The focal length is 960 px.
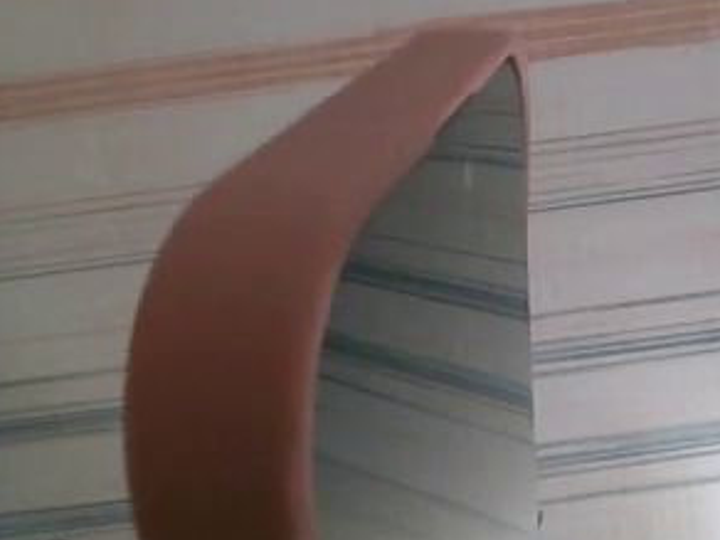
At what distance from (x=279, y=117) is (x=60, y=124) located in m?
0.150

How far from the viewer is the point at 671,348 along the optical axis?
0.678 meters

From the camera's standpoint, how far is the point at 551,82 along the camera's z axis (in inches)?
25.67

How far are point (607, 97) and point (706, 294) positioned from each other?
0.514ft

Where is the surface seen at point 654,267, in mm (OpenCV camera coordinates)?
(208, -2, 670)

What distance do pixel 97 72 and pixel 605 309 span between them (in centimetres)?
38.7

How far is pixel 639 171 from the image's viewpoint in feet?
2.166

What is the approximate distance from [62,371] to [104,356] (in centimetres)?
3.1

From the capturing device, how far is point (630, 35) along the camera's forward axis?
64.7 centimetres

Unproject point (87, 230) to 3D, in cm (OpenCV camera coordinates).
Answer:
(-18.7, -2.8, 67.1)

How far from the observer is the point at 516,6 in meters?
0.645

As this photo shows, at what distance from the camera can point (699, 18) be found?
0.644 meters

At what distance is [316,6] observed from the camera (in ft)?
2.122

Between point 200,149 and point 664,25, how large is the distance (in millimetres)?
328

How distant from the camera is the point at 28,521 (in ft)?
2.303

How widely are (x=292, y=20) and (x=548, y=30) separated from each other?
174 millimetres

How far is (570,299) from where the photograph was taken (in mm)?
674

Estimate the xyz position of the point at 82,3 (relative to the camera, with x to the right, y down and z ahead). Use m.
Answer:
(-0.186, -0.179, 0.649)
